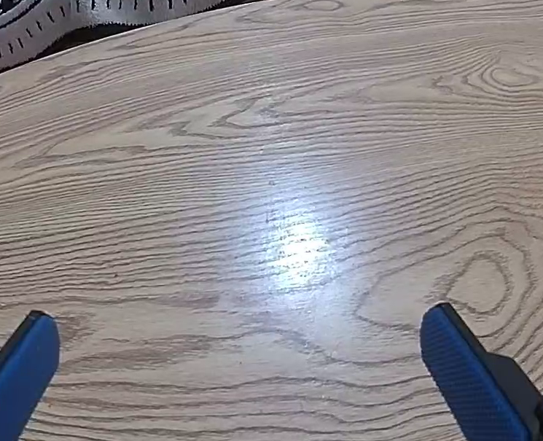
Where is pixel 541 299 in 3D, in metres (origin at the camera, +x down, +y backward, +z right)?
(0.049, -0.225, 0.159)

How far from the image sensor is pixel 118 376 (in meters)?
0.238

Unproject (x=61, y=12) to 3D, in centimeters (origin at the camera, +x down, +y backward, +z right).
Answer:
(-42.5, -77.3, -42.9)

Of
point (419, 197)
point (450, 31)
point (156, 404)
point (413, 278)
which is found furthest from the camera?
point (450, 31)

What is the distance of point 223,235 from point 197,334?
2.72 inches

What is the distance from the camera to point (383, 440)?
198 mm

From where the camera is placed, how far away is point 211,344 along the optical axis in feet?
0.801

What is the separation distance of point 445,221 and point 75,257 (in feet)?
0.822

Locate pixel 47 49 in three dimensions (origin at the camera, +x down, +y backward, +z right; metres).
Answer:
(-0.366, -0.831, -0.483)

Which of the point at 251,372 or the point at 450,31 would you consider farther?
the point at 450,31

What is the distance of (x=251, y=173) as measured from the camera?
12.46 inches

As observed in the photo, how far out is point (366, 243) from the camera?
26.8 centimetres

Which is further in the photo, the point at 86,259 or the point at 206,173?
the point at 206,173

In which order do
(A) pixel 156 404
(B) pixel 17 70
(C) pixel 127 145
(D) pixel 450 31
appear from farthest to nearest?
(B) pixel 17 70 > (D) pixel 450 31 > (C) pixel 127 145 > (A) pixel 156 404

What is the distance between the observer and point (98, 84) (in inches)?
16.72

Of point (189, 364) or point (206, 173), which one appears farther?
point (206, 173)

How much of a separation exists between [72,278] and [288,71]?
0.251 m

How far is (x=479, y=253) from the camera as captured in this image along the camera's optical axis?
251mm

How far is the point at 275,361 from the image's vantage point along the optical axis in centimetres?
23.3

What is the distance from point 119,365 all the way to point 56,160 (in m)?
0.210

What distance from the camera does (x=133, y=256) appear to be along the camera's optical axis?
287 millimetres

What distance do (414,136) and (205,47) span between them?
239 mm

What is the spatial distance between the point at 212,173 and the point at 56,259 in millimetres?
131
